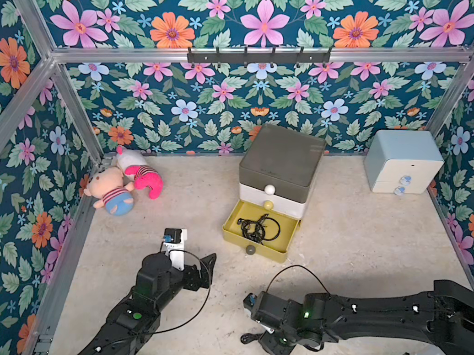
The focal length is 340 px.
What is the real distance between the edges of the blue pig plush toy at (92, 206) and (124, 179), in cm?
12.5
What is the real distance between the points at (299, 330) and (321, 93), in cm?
74.6
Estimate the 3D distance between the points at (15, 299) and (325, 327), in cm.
76.5
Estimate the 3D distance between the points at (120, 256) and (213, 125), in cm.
52.7
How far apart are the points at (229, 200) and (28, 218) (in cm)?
57.0
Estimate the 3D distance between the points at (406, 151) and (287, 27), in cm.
51.1
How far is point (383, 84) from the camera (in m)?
1.046
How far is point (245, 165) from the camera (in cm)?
91.3
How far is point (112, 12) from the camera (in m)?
0.870
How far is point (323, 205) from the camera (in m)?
1.093
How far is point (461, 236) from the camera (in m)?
1.040
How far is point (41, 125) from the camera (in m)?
0.947
